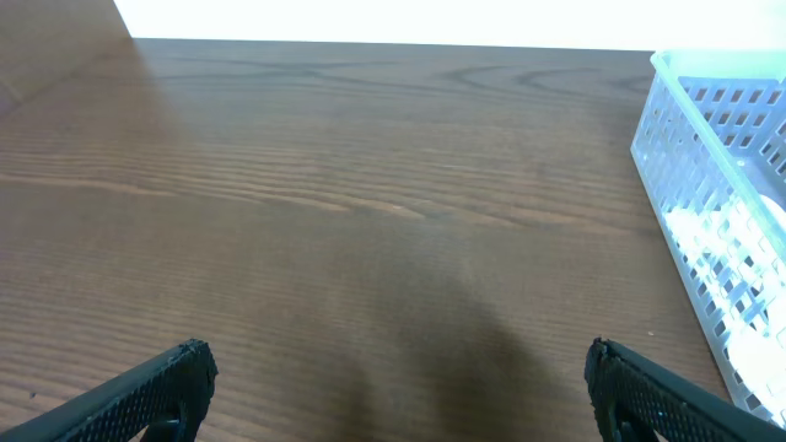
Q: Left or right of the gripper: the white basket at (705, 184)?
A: Right
